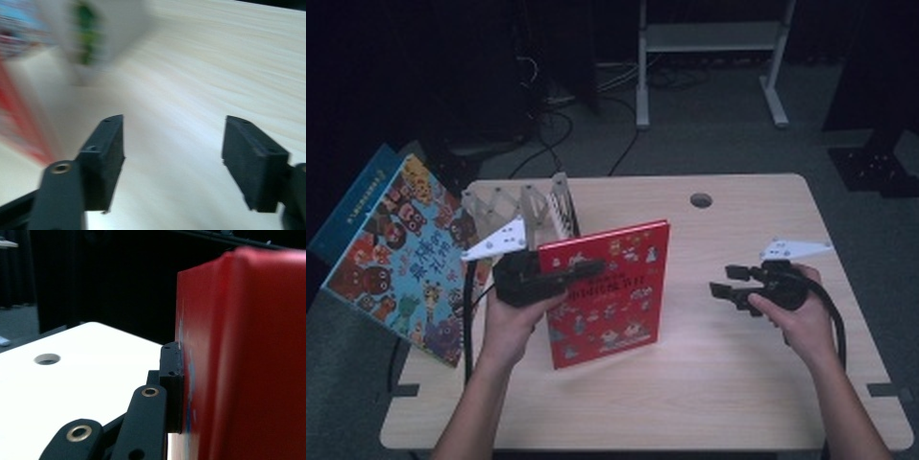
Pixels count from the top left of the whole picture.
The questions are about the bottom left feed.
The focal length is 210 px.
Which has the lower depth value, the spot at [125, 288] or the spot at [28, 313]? The spot at [125, 288].
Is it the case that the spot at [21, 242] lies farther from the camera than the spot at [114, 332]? Yep.
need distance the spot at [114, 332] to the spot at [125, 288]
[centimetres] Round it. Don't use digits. One hundred four centimetres.
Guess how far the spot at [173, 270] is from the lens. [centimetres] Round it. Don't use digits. One hundred forty-two centimetres.
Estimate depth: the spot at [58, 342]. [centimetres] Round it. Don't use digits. Fifty-six centimetres.
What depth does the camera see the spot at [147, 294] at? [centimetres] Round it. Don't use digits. One hundred fifty-six centimetres.
